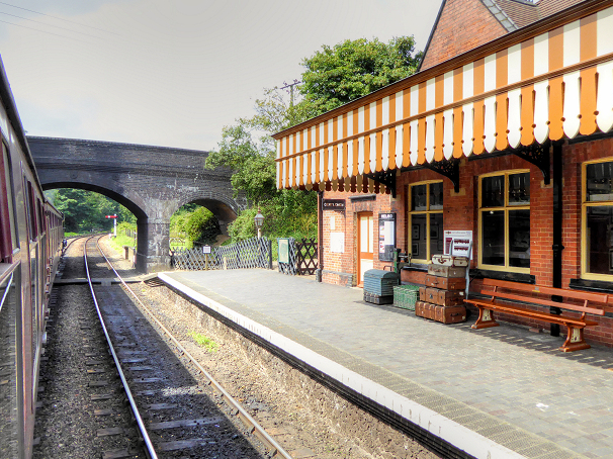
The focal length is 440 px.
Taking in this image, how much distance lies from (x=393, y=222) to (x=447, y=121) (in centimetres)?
426

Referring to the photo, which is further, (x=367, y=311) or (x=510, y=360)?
(x=367, y=311)

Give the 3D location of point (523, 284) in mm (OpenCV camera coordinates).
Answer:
(3555, 904, 7302)

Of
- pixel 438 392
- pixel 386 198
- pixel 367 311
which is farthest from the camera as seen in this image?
pixel 386 198

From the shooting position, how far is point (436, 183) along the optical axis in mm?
9488

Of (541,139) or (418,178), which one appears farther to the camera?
(418,178)

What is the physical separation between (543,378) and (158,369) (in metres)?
6.05

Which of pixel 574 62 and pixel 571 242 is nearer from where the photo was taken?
pixel 574 62

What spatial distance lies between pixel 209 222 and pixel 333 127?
25290mm

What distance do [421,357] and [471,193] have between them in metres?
3.80

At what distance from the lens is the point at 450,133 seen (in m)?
6.38

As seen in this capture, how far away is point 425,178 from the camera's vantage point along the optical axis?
9.58 meters

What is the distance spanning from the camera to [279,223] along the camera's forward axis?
25147 millimetres

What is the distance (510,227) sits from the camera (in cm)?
785

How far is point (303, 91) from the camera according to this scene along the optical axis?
2302cm

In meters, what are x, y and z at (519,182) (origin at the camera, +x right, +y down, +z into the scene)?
(3.66, -0.81, 7.68)

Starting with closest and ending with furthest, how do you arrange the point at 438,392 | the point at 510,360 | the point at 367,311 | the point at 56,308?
1. the point at 438,392
2. the point at 510,360
3. the point at 367,311
4. the point at 56,308

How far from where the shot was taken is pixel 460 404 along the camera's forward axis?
422 cm

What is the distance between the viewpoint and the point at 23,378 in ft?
8.65

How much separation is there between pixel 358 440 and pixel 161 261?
19.9 m

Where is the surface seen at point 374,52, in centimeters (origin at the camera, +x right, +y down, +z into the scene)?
(325, -846, 2128)

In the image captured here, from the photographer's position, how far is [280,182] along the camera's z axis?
11.1 m

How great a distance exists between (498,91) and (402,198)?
184 inches
